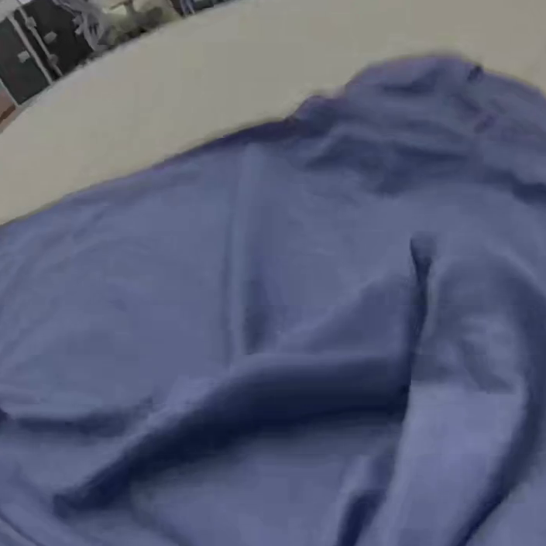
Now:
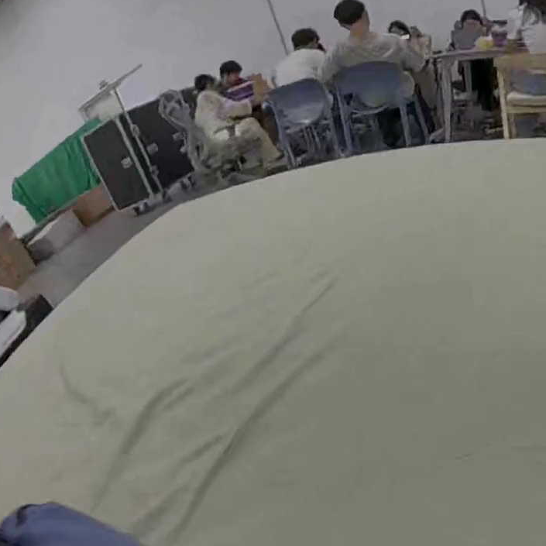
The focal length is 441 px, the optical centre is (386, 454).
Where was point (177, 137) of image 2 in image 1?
[74, 21]
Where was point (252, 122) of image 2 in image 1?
out of view
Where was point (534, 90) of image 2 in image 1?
out of view
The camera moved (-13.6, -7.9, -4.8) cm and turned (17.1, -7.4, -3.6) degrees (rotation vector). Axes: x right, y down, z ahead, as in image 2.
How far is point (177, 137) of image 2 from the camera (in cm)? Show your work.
In image 1: (74, 21)
Lens distortion: too large to triangulate
Estimated depth ≈ 421.3 cm
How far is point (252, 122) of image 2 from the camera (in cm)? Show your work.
In image 1: out of view, so can't triangulate
Estimated depth ≈ 305.5 cm
